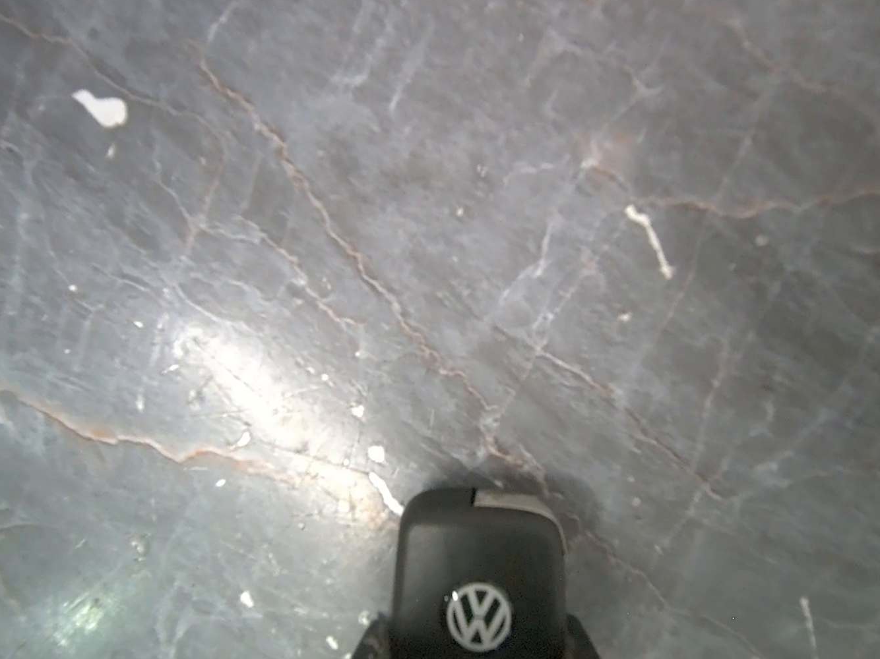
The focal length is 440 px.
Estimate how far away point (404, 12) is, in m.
0.087
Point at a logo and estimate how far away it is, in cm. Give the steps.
Pixel: (477, 615)
Edges: (446, 617), (511, 617)
Apparent size = 511 - 446 = 65 px
Physical size ≈ 1.2 cm
Depth = focal length · physical size / apparent size = 440 · 1.2 / 65 = 8.1 cm
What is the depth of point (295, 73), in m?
0.089
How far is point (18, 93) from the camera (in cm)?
9.4
